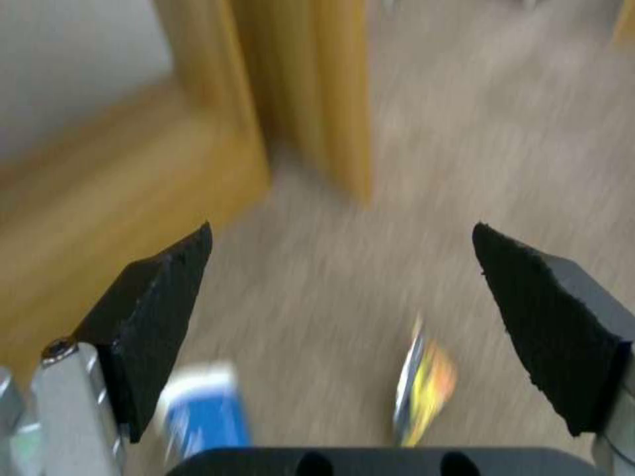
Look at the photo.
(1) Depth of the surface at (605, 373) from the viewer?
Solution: 7.0 cm
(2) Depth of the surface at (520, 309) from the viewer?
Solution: 9.6 cm
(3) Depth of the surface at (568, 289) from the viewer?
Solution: 8.1 cm
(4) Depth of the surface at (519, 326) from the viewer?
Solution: 9.7 cm
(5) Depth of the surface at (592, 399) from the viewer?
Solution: 7.3 cm
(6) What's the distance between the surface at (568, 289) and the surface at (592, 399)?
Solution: 2.0 cm
